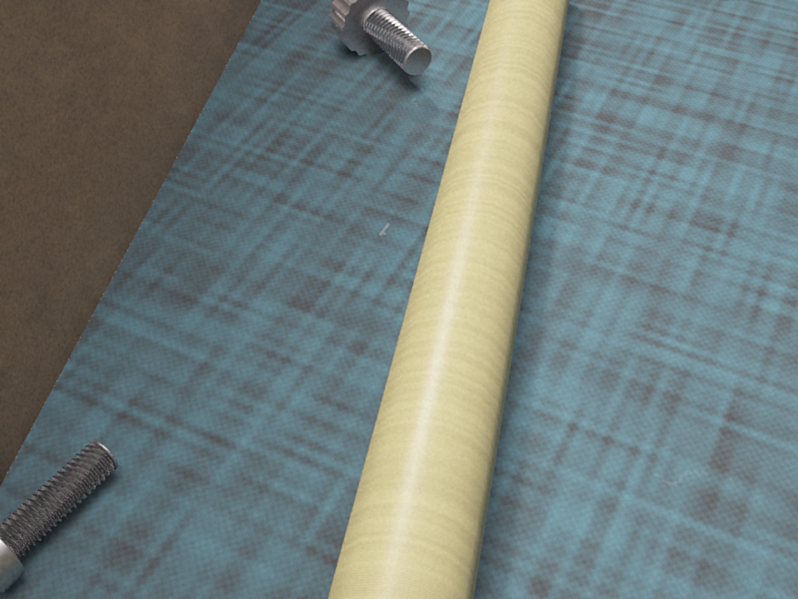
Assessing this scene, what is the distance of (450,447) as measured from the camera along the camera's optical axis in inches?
7.06

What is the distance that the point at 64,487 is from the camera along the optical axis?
0.19 m

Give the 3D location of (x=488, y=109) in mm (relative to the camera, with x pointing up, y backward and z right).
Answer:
(49, -252, 23)

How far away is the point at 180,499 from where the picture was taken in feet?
0.66

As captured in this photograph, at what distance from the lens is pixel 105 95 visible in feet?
0.75

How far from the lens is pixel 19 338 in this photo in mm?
202

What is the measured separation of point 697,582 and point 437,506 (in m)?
0.06

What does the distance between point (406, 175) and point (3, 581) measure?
0.483ft

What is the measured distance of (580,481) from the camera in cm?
20.4

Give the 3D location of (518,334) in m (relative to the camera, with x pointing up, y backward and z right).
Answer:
(-0.008, -0.232, 0.028)

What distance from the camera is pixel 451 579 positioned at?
16.4 centimetres

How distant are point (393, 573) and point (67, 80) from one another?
12.5 cm

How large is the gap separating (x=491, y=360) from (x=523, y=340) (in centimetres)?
3.5

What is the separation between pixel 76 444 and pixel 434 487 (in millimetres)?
84

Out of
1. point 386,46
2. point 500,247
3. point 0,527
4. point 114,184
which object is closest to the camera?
point 0,527

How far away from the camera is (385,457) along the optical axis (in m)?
0.18

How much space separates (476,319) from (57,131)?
97 mm

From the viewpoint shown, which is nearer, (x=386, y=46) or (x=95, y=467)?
(x=95, y=467)

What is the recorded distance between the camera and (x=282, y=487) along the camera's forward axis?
20.2cm

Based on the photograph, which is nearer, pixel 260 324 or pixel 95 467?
pixel 95 467

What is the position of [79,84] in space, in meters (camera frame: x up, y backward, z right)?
(0.047, -0.214, -0.070)

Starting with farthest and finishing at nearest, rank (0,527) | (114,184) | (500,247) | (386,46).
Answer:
(386,46) → (114,184) → (500,247) → (0,527)

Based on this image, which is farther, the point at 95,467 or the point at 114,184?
the point at 114,184
